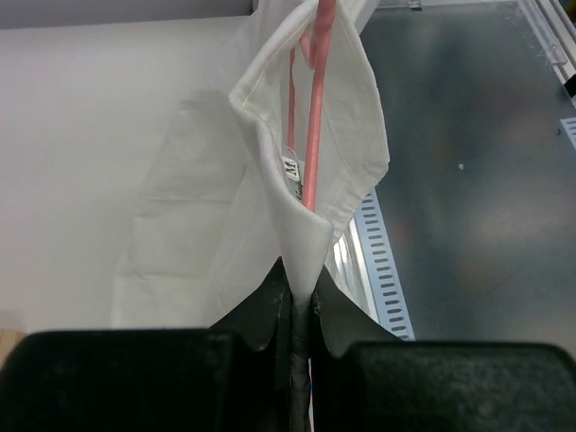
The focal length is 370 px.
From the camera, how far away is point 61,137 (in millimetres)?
538

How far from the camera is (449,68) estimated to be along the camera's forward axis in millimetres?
628

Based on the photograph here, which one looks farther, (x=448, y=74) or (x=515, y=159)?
(x=448, y=74)

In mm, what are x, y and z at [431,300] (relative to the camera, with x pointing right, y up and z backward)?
(184, -108, -466)

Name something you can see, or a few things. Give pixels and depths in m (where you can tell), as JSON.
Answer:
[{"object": "white fabric", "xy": [307, 233], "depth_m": 0.110}, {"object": "hanger wire", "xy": [311, 133]}]

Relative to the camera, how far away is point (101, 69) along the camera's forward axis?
592mm

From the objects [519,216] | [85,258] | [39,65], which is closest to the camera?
[85,258]

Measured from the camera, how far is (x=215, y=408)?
0.03 m

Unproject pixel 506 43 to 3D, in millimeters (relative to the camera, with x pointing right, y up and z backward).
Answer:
(399, 315, -661)

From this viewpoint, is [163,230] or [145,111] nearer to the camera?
[163,230]

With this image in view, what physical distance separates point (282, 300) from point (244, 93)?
0.255ft

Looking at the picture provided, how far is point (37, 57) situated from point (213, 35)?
0.28 metres

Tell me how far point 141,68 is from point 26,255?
32.8 cm

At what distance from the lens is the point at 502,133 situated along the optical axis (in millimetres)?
576

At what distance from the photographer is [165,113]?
56.3cm

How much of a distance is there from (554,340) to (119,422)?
0.56 metres

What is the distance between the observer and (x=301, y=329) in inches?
4.23

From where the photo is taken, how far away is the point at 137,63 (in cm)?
60.1
